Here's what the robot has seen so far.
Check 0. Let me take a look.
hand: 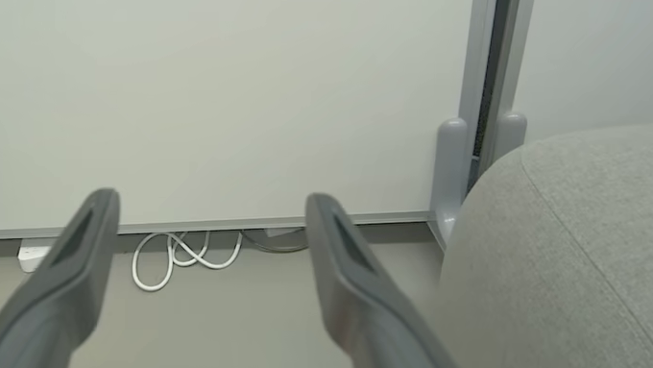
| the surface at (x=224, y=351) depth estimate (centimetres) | 65.4 |
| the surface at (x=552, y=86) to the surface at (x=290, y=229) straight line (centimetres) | 45.8 |
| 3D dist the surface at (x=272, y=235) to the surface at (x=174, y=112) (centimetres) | 30.7 |
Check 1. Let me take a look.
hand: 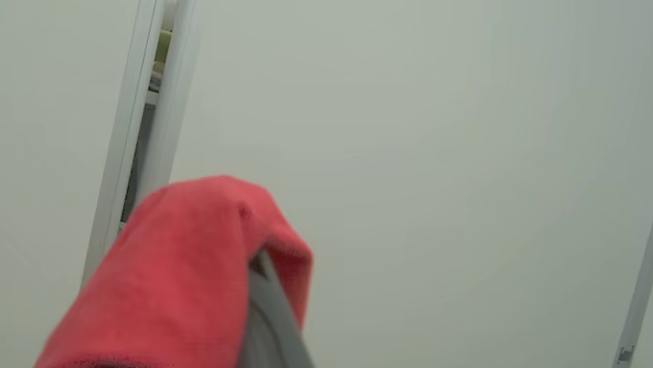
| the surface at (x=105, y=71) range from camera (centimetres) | 49.2 |
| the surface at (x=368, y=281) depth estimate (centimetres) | 75.7 |
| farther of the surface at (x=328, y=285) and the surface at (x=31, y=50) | surface at (x=328, y=285) |
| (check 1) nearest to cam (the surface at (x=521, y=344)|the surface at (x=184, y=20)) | surface at (x=184, y=20) |
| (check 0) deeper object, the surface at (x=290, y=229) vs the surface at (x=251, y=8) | surface at (x=290, y=229) |
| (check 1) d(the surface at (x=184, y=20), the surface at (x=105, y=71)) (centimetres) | 11.4 |
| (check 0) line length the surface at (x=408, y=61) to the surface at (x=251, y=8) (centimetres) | 22.2 |
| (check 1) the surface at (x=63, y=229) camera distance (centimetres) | 49.0 |
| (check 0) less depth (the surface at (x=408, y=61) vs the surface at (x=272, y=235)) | surface at (x=408, y=61) |
